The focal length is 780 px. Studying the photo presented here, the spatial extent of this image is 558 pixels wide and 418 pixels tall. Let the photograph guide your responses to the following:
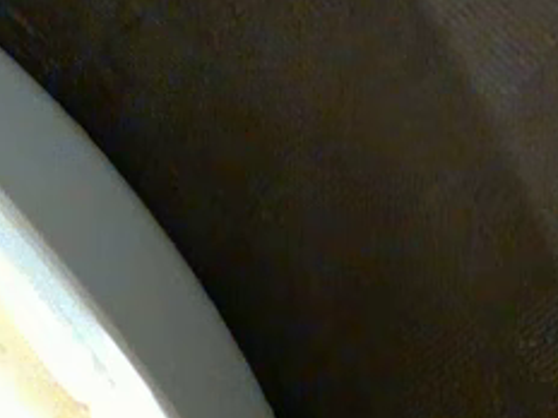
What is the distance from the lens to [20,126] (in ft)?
0.250

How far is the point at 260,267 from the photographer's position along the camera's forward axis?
0.084 meters

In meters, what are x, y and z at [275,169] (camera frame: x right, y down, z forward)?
(0.000, -0.004, 0.078)

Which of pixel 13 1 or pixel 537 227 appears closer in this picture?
pixel 537 227

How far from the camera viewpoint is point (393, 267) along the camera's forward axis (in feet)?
0.244

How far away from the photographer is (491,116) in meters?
0.064

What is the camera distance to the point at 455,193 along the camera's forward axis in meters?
0.068

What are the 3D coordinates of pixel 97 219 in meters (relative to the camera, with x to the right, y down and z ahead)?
(-0.017, 0.001, 0.076)

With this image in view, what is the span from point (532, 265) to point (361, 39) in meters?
0.024

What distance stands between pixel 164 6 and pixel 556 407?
53 mm

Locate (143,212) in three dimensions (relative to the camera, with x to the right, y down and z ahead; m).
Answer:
(-0.014, 0.001, 0.080)

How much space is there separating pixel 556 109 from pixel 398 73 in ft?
0.045

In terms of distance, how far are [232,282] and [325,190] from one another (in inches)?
0.71

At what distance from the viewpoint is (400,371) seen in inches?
3.09

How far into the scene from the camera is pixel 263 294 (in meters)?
0.085

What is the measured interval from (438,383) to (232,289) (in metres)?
0.025

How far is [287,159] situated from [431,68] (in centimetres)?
1.8

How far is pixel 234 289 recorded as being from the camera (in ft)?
0.286

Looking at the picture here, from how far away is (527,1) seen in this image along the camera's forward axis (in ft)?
0.194
